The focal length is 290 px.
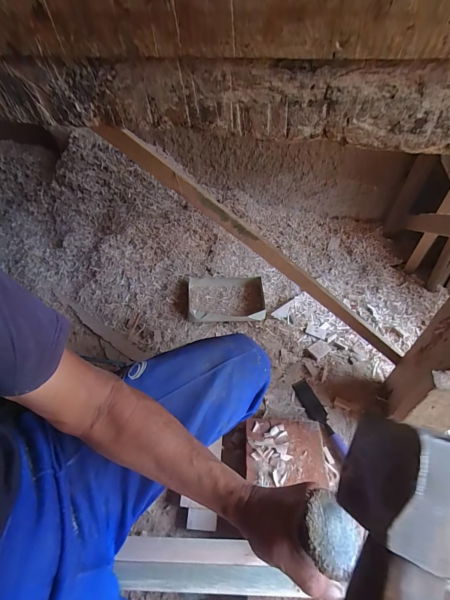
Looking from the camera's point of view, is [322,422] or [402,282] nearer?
[322,422]

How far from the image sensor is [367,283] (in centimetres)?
93.7

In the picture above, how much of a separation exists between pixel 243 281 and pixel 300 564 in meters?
0.693

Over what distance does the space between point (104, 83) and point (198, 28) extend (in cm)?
9.2

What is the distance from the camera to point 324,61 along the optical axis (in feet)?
0.624

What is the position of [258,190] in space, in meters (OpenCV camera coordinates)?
(0.119, -0.389, 1.027)

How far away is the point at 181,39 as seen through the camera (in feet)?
0.649

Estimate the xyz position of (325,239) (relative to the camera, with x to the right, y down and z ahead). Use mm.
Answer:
(353, -214, 1012)

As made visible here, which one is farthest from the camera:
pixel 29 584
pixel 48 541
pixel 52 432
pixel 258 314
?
pixel 258 314

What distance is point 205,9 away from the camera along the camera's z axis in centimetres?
18.3

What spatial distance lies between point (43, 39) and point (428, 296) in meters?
1.013

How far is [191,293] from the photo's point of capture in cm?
86.4

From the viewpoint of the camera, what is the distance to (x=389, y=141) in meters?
0.221

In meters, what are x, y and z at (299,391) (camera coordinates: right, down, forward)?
(0.181, 0.221, 0.697)

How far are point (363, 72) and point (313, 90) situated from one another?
33mm

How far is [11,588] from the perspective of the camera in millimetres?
263

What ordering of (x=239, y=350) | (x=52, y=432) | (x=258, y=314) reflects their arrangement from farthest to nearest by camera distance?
(x=258, y=314)
(x=239, y=350)
(x=52, y=432)

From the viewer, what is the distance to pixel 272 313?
0.815 meters

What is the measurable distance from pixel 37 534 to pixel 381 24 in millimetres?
517

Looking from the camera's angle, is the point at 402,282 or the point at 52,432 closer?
the point at 52,432

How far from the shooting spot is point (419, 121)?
0.683ft

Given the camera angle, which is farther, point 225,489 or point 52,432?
point 52,432

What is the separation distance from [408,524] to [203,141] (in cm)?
103.6
